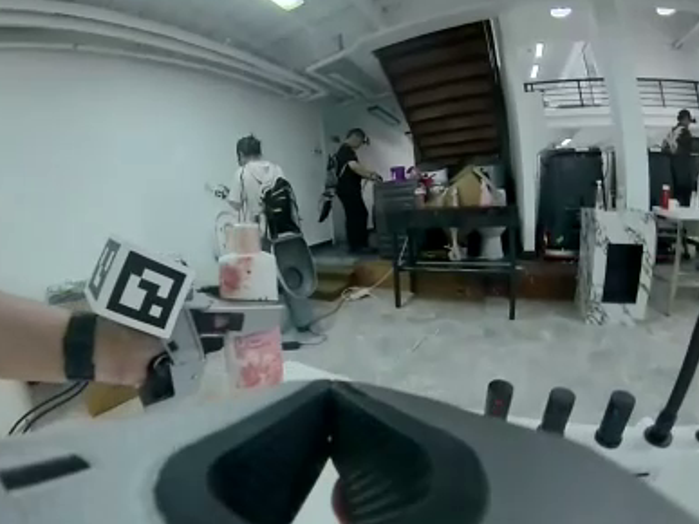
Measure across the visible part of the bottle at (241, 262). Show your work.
Actual size ≈ 6.2 cm
Edges: (219, 262), (275, 262)
Apparent size = 275 - 219 = 56 px
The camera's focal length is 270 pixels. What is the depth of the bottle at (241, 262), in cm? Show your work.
Distance from the camera = focal length × actual size / apparent size = 270 × 6.2 / 56 = 29.9 cm
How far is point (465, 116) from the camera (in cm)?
339.5
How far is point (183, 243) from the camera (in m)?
2.33
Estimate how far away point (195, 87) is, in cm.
233.5
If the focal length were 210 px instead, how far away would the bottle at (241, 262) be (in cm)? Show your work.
Distance from the camera = focal length × actual size / apparent size = 210 × 6.2 / 56 = 23.2 cm
